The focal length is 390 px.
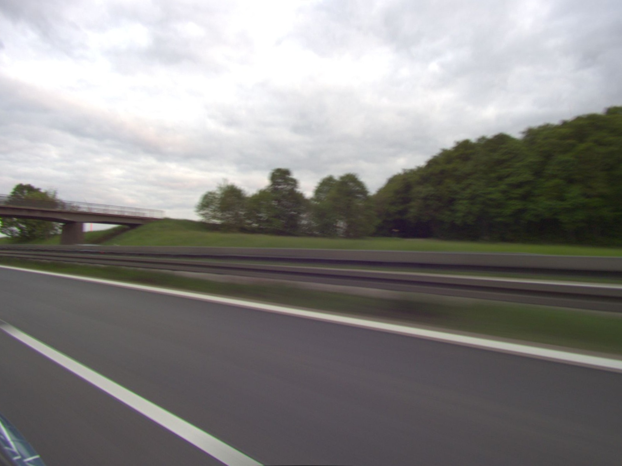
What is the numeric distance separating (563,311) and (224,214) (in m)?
61.3

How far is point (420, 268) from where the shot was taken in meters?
9.04

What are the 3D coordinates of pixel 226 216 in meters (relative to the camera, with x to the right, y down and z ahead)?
(-14.12, -2.76, 64.66)

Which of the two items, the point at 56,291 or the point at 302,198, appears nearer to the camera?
the point at 56,291

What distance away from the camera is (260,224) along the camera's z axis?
6988cm

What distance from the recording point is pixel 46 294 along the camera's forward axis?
10621mm

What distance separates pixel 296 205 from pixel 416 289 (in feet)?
232

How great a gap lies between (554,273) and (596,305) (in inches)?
90.2

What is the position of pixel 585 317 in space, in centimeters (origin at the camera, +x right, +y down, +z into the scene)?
(417, 124, 594)

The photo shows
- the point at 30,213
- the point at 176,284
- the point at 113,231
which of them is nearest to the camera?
the point at 176,284

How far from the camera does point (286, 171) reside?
246 feet

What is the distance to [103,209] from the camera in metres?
55.6

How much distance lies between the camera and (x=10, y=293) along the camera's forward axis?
1084 centimetres

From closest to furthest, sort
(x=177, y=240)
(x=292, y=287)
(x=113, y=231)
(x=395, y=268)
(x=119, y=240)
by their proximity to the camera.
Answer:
(x=395, y=268), (x=292, y=287), (x=177, y=240), (x=119, y=240), (x=113, y=231)

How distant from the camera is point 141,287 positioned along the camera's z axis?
1147 cm

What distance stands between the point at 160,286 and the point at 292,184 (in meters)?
64.6

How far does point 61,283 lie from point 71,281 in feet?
1.53

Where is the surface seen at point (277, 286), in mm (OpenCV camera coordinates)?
(-919, 1423, 10617)

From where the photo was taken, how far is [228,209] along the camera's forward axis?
63933 mm

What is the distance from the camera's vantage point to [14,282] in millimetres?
13638

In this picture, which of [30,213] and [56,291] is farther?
[30,213]

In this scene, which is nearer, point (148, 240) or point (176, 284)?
point (176, 284)

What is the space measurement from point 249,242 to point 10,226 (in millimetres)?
60490
